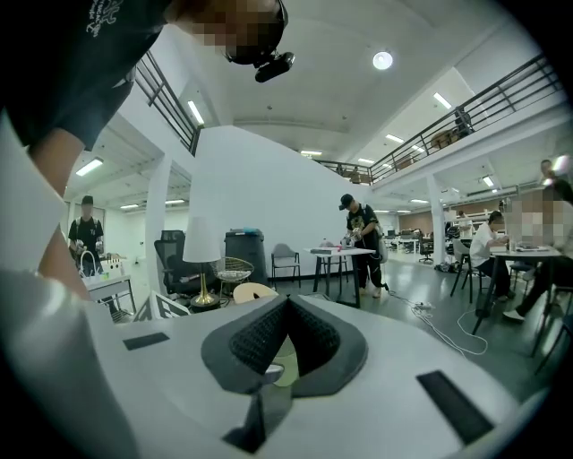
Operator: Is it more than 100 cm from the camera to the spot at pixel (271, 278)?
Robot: Yes
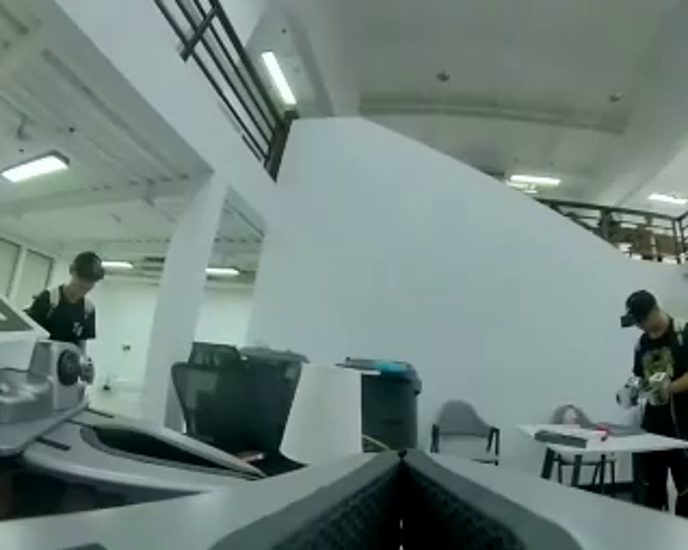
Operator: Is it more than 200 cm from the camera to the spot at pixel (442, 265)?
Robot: Yes
